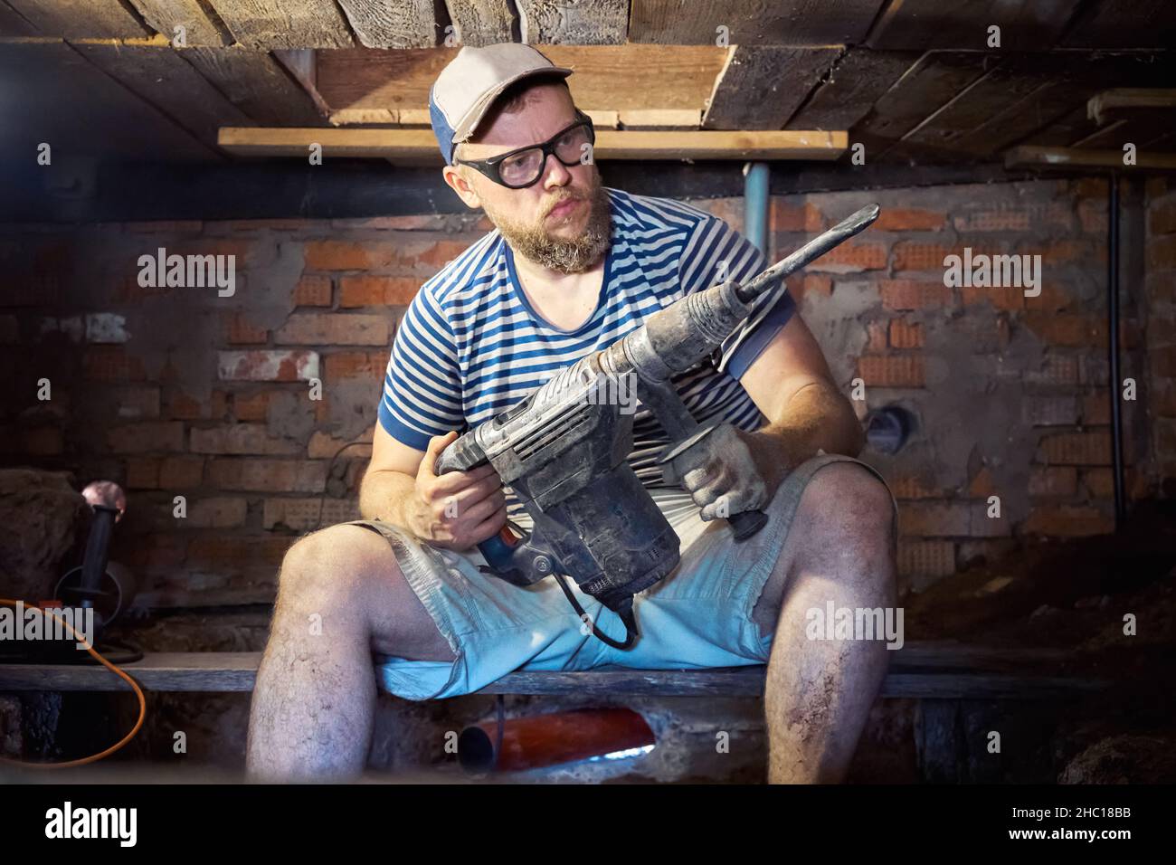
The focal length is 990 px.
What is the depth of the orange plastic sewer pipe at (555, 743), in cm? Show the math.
Edge pixels: (456, 752), (651, 728)
Real size ~ 31.9 cm
Apparent size = sqrt((651 - 456)**2 + (752 - 728)**2) = 196 px
Distance = focal length * real size / apparent size = 990 * 31.9 / 196 = 161.1 cm
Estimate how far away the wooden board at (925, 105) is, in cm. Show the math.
Edge pixels: (868, 152), (974, 55)
Real size ~ 28.3 cm
Apparent size = sqrt((974 - 868)**2 + (152 - 55)**2) = 144 px
Distance = focal length * real size / apparent size = 990 * 28.3 / 144 = 194.6 cm
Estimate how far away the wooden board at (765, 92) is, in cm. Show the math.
Edge pixels: (703, 126), (843, 48)
Real size ~ 30.7 cm
Apparent size = sqrt((843 - 703)**2 + (126 - 48)**2) = 160 px
Distance = focal length * real size / apparent size = 990 * 30.7 / 160 = 190.0 cm
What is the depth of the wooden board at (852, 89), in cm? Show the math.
Edge pixels: (786, 126), (919, 55)
Real size ~ 29.2 cm
Apparent size = sqrt((919 - 786)**2 + (126 - 55)**2) = 151 px
Distance = focal length * real size / apparent size = 990 * 29.2 / 151 = 191.4 cm
